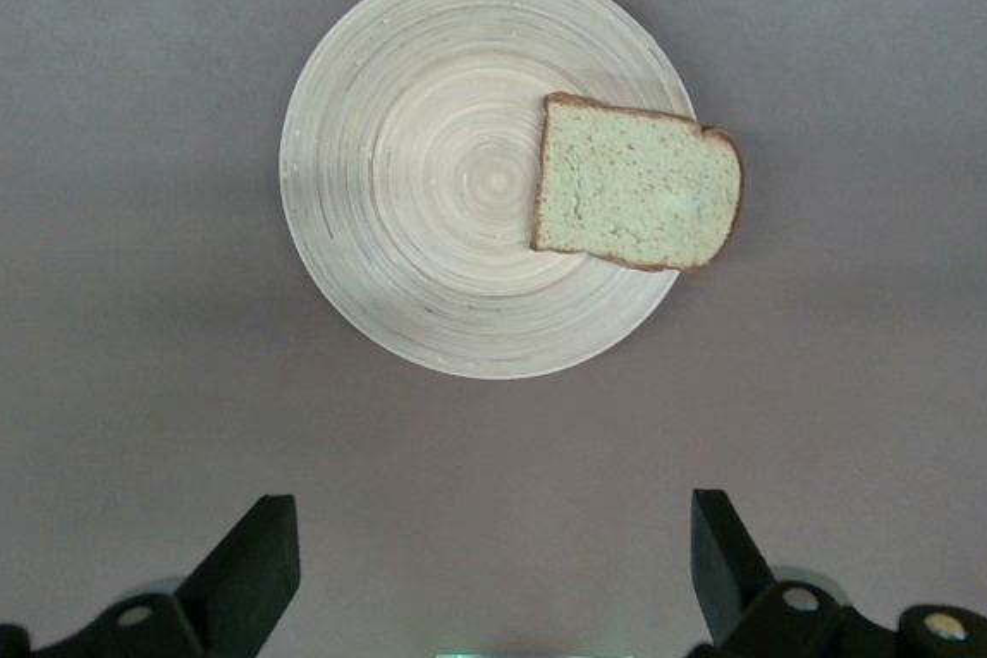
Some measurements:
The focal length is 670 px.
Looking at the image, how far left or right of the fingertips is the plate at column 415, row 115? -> Left 8.2 cm.
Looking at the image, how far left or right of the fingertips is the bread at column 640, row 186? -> Right 8.0 cm.
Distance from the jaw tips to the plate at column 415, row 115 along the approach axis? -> 33.9 cm.
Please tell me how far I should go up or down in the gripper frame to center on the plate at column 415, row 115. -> Up 13.4 cm.
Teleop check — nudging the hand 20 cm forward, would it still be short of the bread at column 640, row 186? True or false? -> True.
